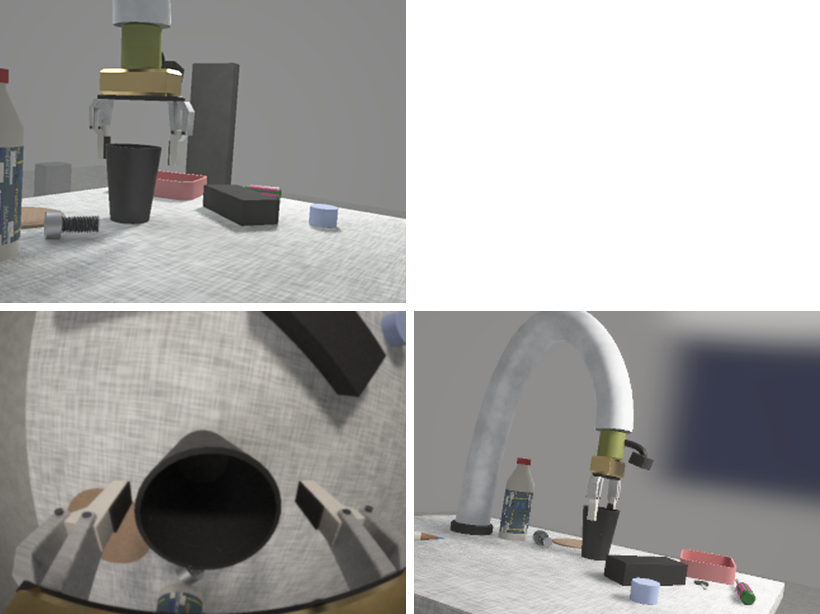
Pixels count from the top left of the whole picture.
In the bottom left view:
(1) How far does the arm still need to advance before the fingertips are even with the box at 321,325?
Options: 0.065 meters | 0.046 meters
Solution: 0.046 meters
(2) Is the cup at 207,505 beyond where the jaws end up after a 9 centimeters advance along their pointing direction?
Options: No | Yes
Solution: No
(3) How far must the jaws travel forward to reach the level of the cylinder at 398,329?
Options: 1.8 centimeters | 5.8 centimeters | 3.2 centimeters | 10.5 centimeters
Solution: 5.8 centimeters
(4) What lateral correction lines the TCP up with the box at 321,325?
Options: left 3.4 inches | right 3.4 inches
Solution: right 3.4 inches
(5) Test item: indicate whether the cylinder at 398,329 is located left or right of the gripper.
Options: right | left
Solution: right
